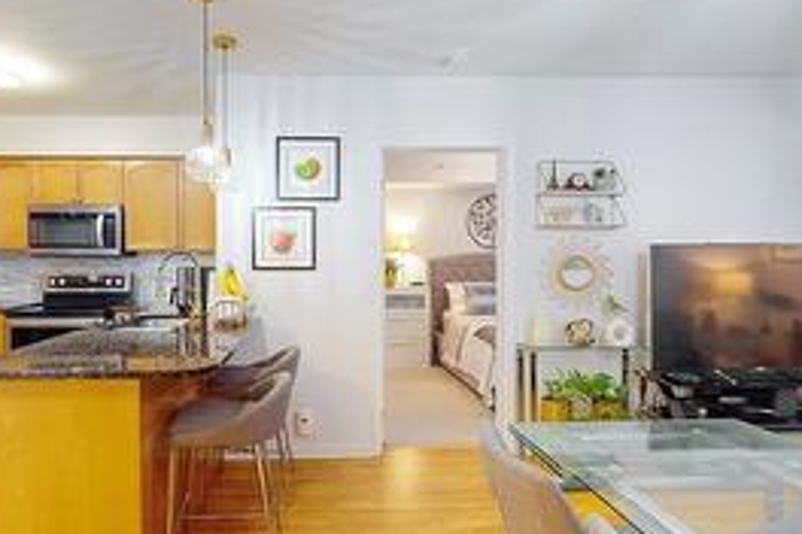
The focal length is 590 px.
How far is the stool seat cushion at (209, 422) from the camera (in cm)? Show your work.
Edge pixels: (174, 445), (225, 400)
Real span ≈ 26.4 cm
Span in the image = √((225 − 174)² + (445 − 400)²) = 68 px
Depth = focal length × real span ÷ span in the image = 590 × 26.4 ÷ 68 = 229.1 cm
